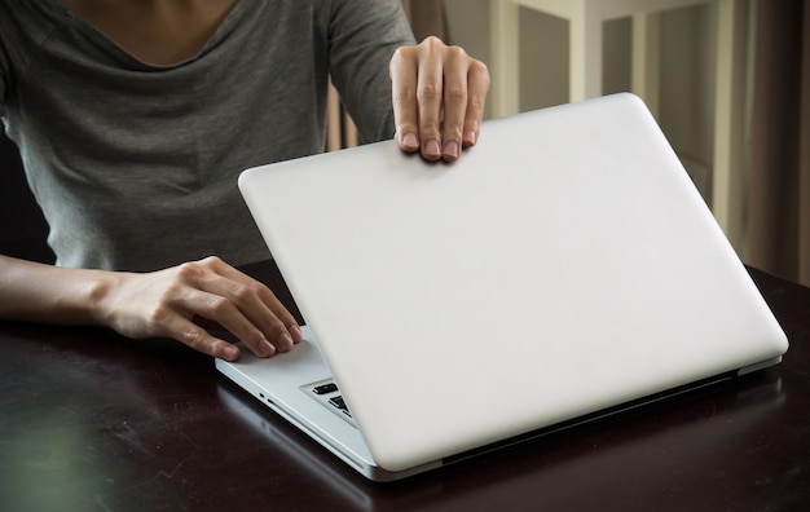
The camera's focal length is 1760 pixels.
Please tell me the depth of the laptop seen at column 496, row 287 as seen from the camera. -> 4.0 ft
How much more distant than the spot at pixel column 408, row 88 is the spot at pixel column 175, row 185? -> 1.2 ft
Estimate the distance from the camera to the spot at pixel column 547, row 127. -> 4.3 ft
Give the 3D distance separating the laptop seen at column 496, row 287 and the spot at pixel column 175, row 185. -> 2.1 ft
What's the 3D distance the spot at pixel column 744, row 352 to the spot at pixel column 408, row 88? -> 1.2 ft
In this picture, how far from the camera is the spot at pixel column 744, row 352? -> 4.1 ft
